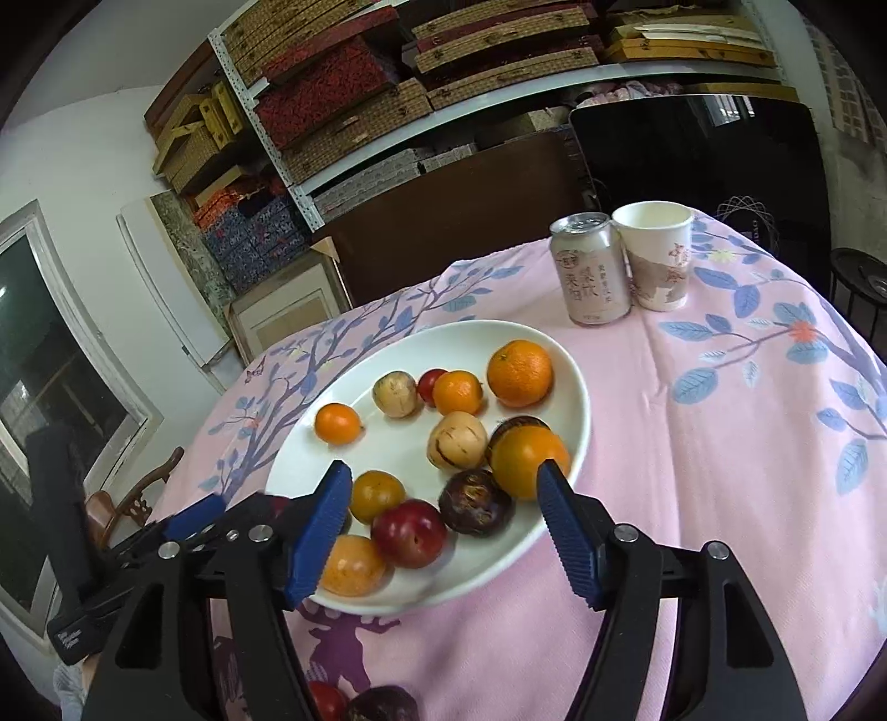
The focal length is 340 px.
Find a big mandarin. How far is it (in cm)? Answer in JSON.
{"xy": [520, 371], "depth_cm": 22.0}
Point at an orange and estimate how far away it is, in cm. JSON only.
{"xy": [527, 462], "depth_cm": 15.4}
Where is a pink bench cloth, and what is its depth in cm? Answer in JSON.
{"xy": [721, 443], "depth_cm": 14.6}
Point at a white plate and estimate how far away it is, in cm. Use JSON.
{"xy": [577, 388], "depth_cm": 19.7}
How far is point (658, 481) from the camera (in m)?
0.157
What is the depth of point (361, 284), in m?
1.142
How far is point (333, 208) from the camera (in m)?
1.063
